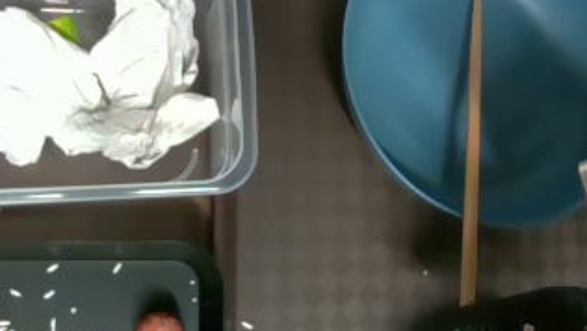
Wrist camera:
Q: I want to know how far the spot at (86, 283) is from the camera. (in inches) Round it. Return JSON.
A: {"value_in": 13}
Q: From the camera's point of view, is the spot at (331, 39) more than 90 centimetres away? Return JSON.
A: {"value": false}
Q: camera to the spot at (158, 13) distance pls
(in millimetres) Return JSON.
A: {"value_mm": 318}
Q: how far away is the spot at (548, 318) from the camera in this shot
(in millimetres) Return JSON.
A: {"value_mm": 243}
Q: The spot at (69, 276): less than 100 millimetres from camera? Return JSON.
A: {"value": false}
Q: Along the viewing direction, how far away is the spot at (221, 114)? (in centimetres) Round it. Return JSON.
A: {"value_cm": 33}
